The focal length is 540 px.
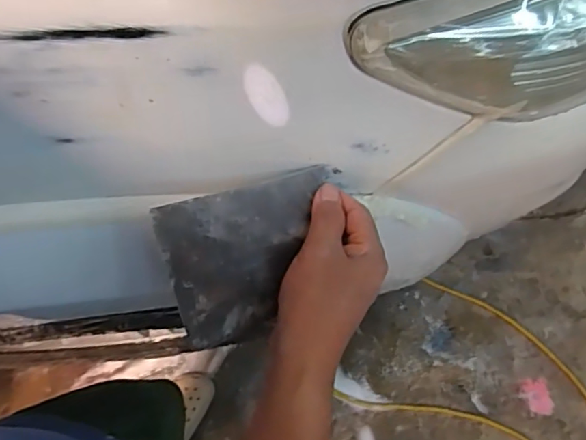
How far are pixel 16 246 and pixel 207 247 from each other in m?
0.136

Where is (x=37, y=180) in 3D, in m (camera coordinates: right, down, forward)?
(-0.162, -0.025, 0.347)

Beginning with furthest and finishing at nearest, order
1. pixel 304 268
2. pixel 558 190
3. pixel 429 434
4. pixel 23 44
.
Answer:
1. pixel 429 434
2. pixel 558 190
3. pixel 304 268
4. pixel 23 44

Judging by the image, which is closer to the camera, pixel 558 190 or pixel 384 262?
pixel 384 262

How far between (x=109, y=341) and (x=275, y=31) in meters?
1.070

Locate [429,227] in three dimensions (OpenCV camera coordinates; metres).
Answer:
(0.145, 0.008, 0.560)

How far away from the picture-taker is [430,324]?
137.2 centimetres

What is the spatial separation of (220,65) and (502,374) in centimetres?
126.4

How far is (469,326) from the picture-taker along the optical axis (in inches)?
53.79

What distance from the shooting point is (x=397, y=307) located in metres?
1.389

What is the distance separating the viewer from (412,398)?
1327mm

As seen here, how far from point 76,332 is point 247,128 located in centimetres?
47.1

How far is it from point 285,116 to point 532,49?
168 mm

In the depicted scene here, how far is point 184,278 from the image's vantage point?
340mm

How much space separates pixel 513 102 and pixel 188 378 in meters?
1.129

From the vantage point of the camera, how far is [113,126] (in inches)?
12.81

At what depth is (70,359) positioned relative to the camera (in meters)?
1.217

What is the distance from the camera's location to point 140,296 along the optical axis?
1.455 ft

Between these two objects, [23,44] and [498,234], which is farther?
[498,234]

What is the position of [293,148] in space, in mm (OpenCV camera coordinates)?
(0, -51, 379)

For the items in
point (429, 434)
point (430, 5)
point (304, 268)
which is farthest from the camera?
point (429, 434)

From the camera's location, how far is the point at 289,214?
389 millimetres
